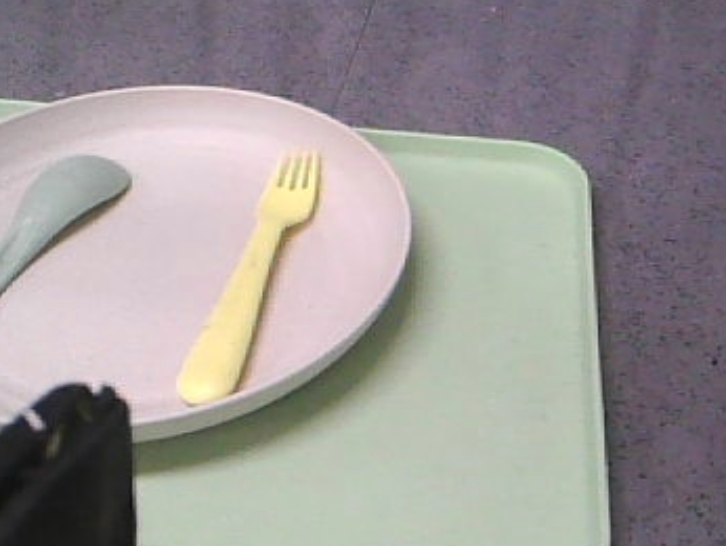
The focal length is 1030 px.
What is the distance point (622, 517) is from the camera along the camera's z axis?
359 mm

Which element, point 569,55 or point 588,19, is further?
point 588,19

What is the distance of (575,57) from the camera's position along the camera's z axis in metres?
0.622

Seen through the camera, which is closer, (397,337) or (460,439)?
(460,439)

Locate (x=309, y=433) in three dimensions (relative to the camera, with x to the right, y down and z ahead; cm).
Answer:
(-1.9, 5.8, 38.6)

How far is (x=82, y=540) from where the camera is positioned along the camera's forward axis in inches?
4.17

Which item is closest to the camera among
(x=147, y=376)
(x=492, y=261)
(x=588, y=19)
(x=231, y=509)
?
(x=231, y=509)

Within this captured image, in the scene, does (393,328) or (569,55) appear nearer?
(393,328)

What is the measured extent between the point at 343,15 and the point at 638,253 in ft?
0.951

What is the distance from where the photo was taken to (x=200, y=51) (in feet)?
2.062

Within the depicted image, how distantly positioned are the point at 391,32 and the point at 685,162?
0.705 ft

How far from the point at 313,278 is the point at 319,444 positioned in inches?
3.66

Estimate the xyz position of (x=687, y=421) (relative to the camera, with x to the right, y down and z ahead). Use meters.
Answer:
(0.122, 0.055, 0.393)

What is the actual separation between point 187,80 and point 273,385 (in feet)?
0.933

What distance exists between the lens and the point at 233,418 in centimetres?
37.0

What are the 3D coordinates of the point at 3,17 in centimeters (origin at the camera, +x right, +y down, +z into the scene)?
(-23.0, -16.3, 66.1)

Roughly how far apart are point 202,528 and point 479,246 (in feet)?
0.599

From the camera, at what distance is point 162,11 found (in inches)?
26.40

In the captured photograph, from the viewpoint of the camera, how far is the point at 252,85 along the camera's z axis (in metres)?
0.596

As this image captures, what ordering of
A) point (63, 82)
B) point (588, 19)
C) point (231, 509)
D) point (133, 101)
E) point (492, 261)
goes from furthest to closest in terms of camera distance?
point (588, 19) > point (63, 82) > point (133, 101) > point (492, 261) > point (231, 509)

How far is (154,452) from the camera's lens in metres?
0.381

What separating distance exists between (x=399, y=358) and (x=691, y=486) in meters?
0.118

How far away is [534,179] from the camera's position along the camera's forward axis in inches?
20.13
